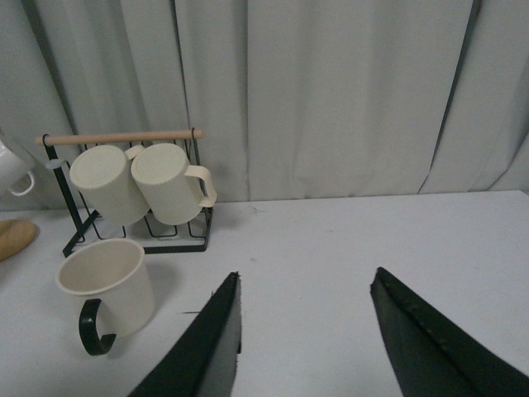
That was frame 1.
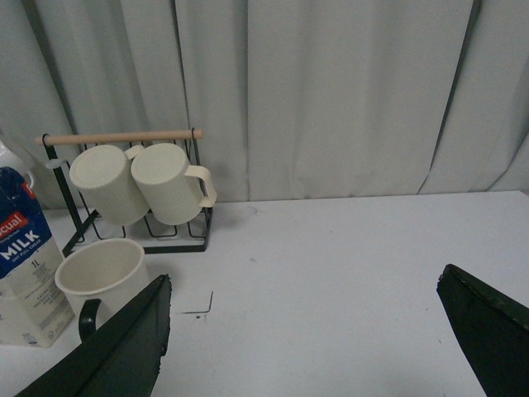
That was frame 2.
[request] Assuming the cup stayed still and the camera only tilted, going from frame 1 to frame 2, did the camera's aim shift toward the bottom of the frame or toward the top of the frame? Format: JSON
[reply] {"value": "toward the bottom of the frame"}
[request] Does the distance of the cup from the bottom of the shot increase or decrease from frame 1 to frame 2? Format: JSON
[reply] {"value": "increase"}
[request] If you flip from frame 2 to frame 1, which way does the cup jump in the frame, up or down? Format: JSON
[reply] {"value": "down"}
